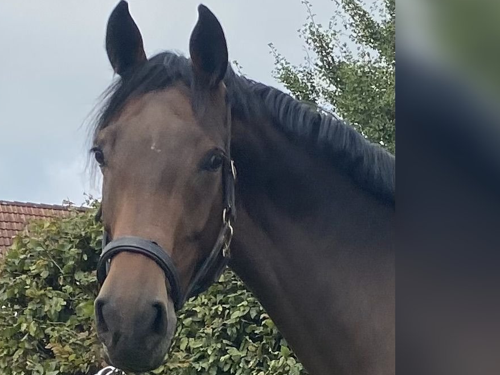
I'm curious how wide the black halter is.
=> 0.9 ft
